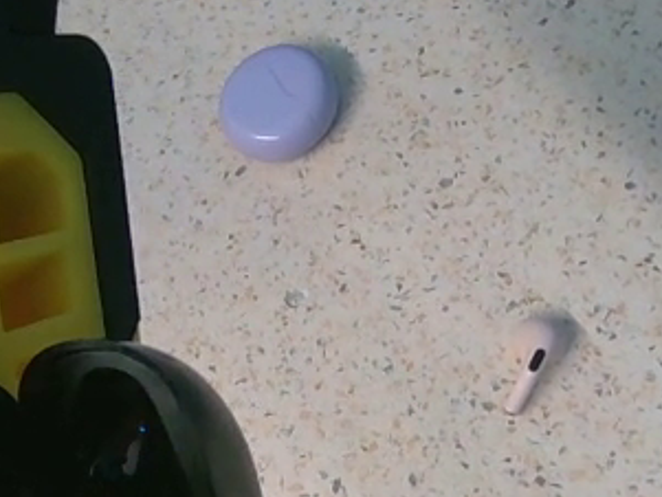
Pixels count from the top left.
If the robot shifts sideways to the camera's right, does it go toward or away from the pale pink earbuds at (531,361)? toward
Hooking the pale pink earbuds at (531,361) and towing it rightward across the picture would take it which way, away from the centre or toward the centre? away from the centre
